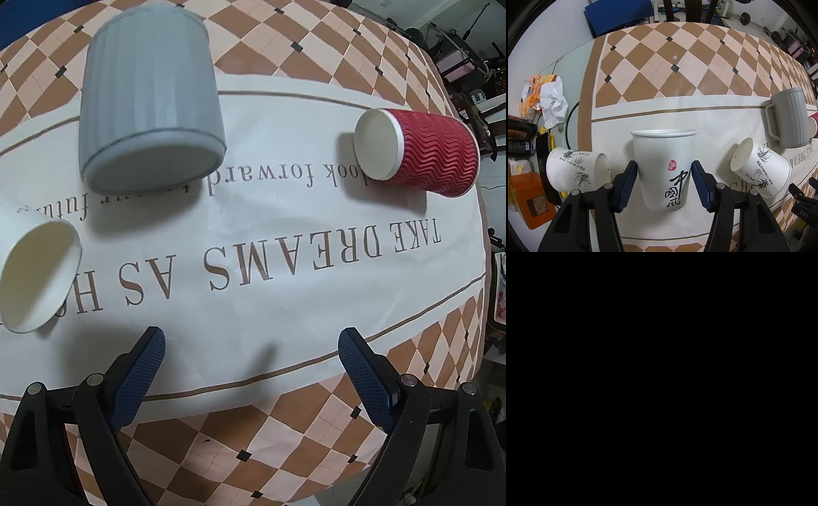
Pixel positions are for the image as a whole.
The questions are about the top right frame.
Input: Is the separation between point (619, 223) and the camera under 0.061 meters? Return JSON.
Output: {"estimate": false}
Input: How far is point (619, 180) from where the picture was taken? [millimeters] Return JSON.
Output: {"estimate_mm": 81}
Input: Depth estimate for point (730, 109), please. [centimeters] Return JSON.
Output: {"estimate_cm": 16.2}
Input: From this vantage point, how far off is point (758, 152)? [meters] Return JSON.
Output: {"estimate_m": 0.106}
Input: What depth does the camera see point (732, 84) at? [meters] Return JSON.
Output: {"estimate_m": 0.166}
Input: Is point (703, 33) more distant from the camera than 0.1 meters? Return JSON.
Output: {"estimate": true}
